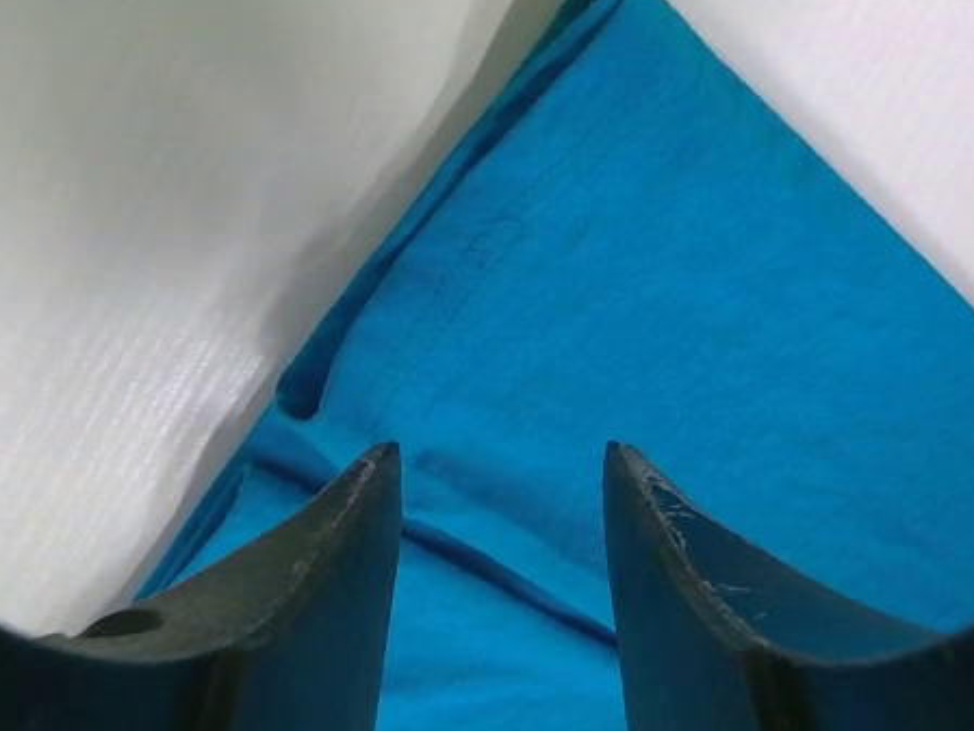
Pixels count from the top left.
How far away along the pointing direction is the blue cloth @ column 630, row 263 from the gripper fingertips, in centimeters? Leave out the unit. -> 6.3
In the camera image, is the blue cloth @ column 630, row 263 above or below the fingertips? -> Above
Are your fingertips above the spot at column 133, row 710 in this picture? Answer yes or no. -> Yes
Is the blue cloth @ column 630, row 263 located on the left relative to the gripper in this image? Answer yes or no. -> No
